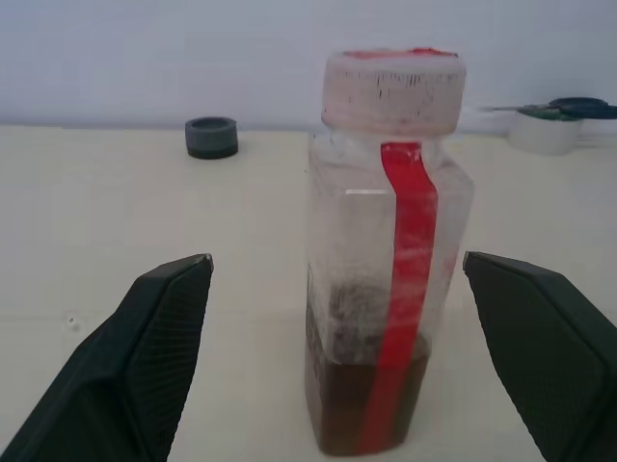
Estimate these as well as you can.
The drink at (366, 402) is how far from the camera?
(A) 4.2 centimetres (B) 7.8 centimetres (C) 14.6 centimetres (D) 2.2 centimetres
C
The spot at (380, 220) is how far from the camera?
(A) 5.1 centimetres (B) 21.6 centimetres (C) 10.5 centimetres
C
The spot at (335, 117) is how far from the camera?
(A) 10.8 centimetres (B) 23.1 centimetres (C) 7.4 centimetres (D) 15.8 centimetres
A
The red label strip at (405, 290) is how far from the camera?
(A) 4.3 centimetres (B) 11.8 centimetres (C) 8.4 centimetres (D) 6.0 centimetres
B
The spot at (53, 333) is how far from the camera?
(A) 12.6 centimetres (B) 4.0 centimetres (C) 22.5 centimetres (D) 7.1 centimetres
C
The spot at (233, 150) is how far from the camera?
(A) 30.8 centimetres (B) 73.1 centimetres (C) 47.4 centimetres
C
